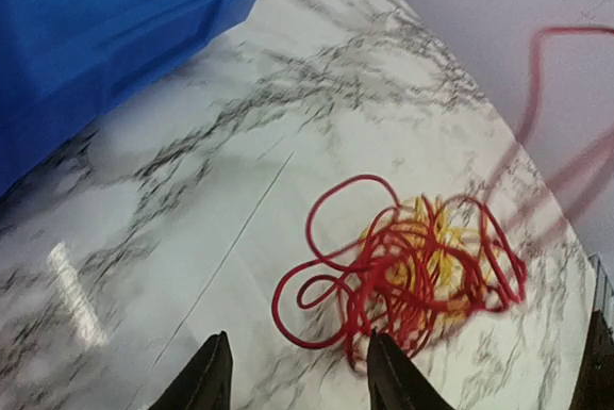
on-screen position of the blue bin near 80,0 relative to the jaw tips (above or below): above
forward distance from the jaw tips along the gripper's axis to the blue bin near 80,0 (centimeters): 13.5
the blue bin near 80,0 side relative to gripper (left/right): left
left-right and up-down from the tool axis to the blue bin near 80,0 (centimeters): 13.0 left / 10.4 up
